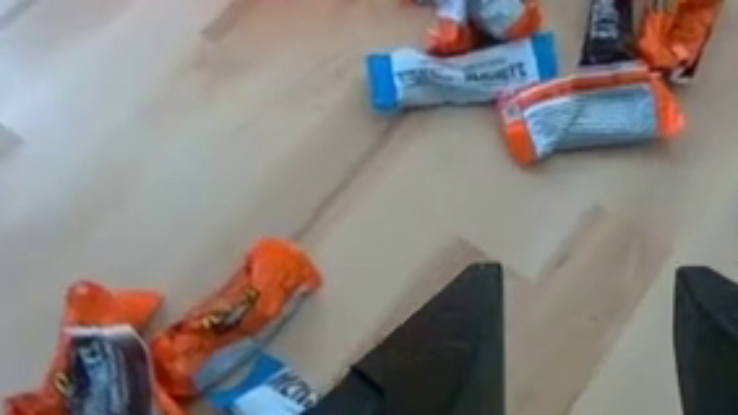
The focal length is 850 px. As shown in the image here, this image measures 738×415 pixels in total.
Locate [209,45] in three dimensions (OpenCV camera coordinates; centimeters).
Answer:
(-7.9, -8.4, 45.0)

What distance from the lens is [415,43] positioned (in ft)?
1.42

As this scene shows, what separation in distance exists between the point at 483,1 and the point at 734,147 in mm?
141

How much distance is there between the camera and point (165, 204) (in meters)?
0.41

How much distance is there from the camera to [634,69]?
386mm

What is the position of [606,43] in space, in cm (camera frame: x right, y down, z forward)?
(11.7, -8.1, 40.0)

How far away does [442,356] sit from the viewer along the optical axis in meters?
0.08

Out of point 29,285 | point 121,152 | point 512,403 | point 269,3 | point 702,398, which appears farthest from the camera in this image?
point 269,3

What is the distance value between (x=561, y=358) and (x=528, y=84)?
132 millimetres

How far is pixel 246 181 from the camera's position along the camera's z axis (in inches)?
16.07

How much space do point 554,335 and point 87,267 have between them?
207mm

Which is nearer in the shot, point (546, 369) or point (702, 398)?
point (702, 398)

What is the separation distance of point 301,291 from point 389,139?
0.281 ft

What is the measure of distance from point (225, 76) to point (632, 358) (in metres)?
0.24

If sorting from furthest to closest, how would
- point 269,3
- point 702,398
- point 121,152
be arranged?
1. point 269,3
2. point 121,152
3. point 702,398

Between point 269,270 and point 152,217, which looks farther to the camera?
point 152,217

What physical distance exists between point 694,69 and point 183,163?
0.25 m

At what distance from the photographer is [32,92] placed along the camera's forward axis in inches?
17.71

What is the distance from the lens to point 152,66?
1.469 ft

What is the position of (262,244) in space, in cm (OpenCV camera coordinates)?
(-4.4, 1.5, 37.9)

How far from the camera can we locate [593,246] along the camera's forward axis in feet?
1.21

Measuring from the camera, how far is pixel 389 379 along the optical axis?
0.07m

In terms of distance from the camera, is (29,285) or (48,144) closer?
(29,285)
